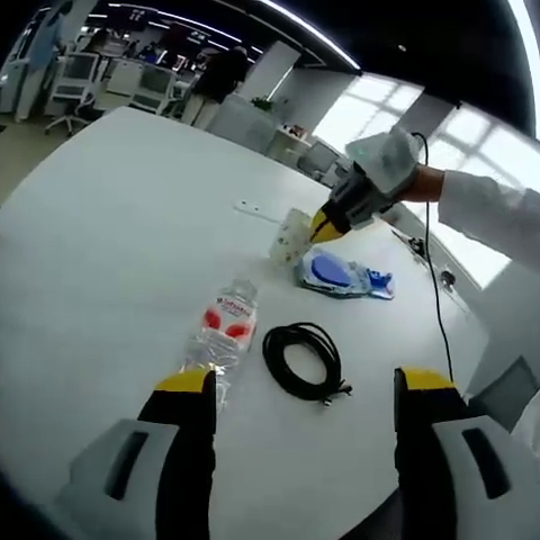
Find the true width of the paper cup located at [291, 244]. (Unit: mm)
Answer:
The paper cup located at [291, 244]: about 52 mm.
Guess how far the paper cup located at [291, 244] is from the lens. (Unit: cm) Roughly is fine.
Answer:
That's 36 cm.
